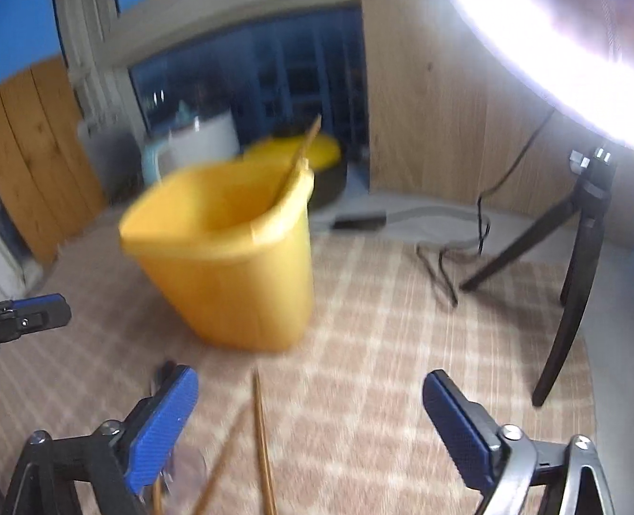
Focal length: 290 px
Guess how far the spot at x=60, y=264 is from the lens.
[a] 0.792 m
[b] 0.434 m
[b]
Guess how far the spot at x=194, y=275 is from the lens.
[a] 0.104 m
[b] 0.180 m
[b]
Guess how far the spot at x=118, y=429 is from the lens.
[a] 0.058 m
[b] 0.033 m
[a]
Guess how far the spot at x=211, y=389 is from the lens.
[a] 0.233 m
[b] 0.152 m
[a]
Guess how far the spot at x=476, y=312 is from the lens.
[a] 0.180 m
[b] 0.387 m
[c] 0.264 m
[c]
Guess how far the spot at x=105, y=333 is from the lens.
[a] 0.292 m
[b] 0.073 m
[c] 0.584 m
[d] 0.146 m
[a]
